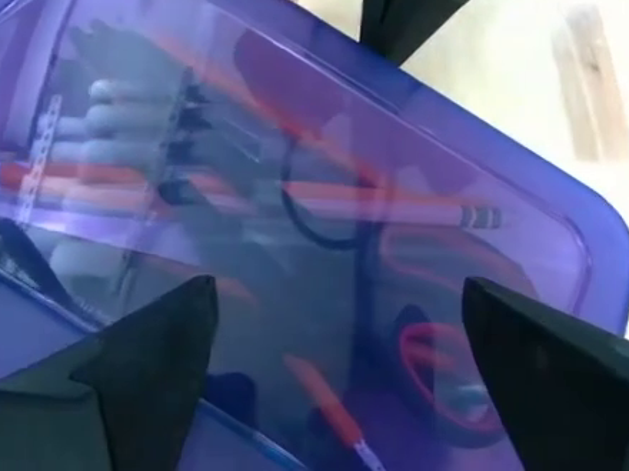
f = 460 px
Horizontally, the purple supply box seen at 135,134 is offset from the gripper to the left.
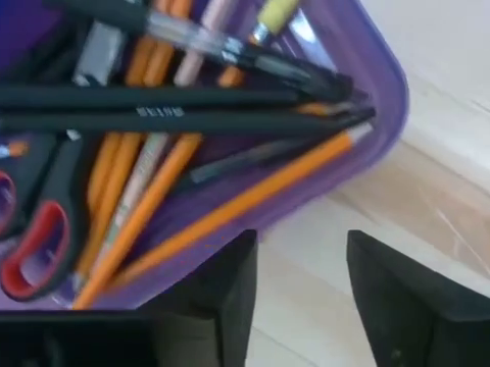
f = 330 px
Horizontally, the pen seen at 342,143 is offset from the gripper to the right.
